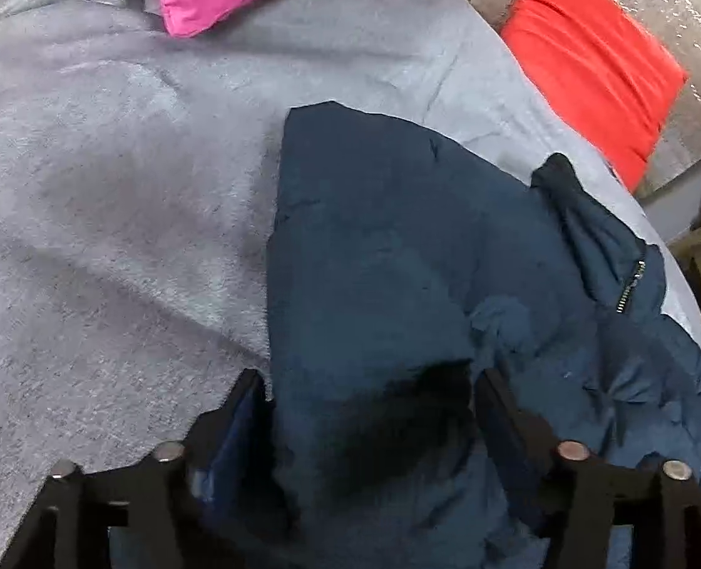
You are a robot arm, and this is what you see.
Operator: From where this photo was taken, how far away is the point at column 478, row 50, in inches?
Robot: 12.3
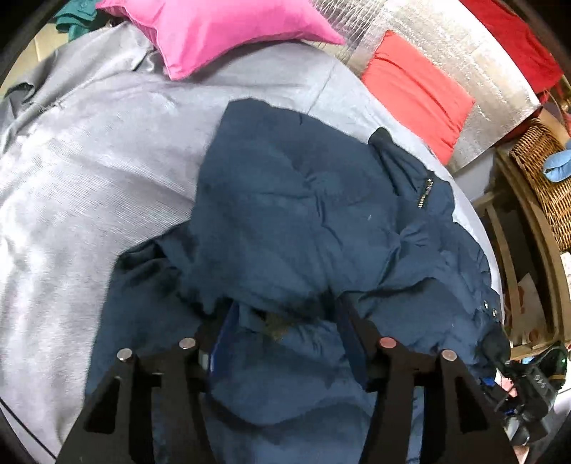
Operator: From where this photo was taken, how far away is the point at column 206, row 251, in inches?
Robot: 4.4
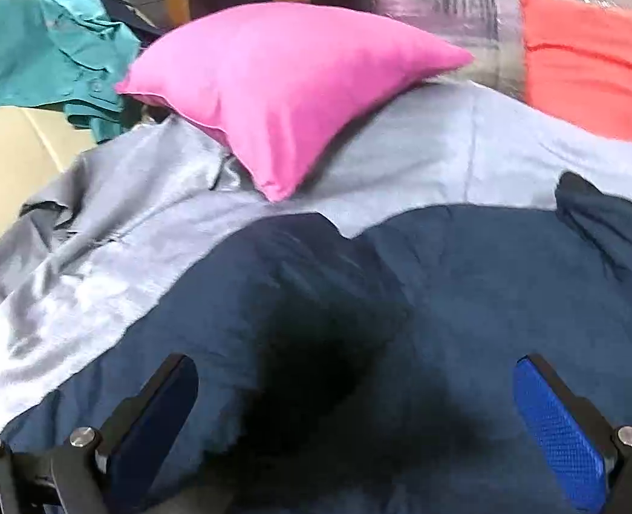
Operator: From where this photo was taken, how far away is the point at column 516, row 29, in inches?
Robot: 24.5
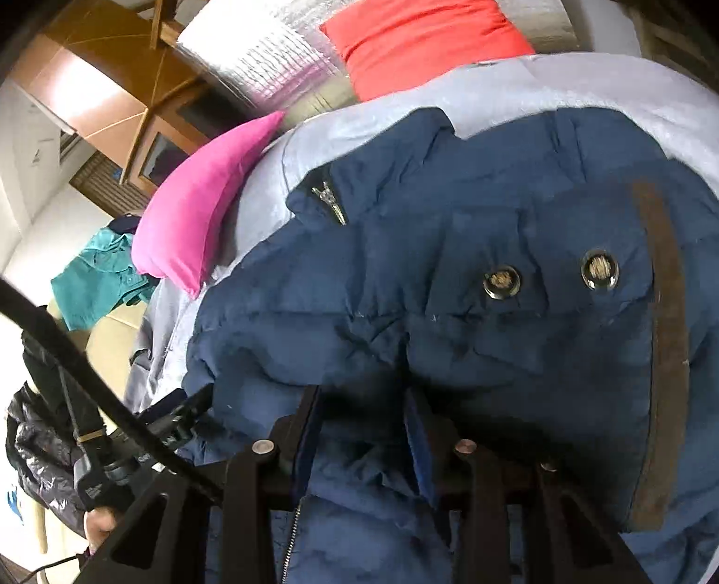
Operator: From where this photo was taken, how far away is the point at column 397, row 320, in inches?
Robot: 4.8
